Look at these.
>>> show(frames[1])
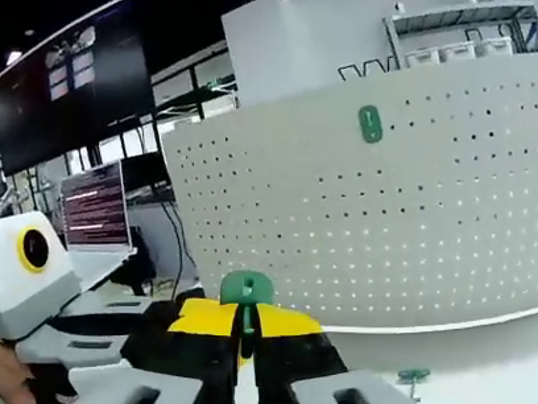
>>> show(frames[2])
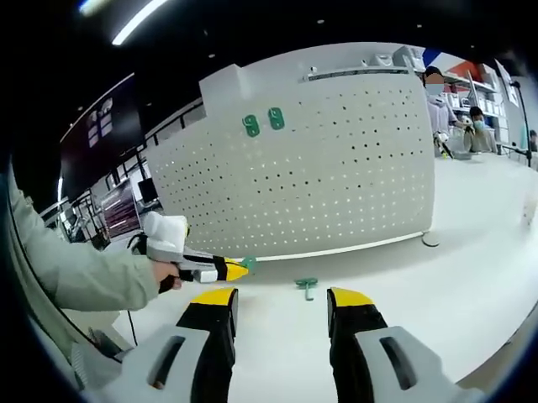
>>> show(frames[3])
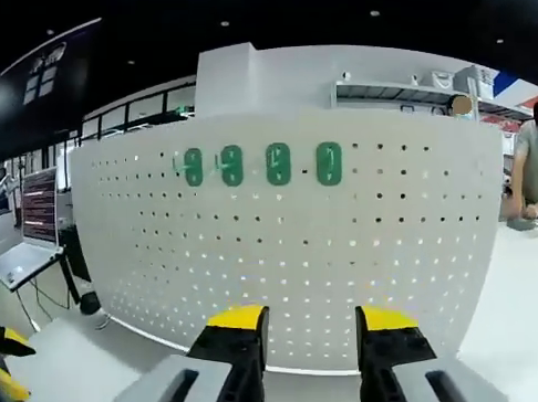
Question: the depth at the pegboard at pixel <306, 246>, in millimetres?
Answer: 247 millimetres.

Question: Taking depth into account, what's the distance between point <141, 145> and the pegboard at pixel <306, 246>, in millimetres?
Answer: 252 millimetres.

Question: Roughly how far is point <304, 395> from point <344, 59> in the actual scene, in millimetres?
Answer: 2987 millimetres.

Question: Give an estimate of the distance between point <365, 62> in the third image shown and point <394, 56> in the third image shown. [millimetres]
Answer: 401 millimetres.

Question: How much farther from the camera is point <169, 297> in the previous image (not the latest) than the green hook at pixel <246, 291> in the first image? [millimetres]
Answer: 238 millimetres.

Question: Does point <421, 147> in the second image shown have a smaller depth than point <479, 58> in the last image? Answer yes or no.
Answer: Yes.

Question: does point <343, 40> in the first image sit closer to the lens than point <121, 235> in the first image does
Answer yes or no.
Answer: No.

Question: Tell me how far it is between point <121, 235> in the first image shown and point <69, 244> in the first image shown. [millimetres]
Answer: 286 millimetres.

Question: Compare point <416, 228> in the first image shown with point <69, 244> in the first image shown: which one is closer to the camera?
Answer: Point <416, 228> in the first image shown.

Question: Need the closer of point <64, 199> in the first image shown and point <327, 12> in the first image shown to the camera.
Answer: Point <64, 199> in the first image shown.

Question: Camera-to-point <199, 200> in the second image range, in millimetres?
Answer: 413 millimetres.

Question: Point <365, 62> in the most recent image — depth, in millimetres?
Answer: 2266 millimetres.

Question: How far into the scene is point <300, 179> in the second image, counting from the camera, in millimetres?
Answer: 344 millimetres.

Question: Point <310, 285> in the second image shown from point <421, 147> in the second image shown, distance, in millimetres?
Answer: 366 millimetres.

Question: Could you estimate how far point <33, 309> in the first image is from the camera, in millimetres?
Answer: 100 millimetres.

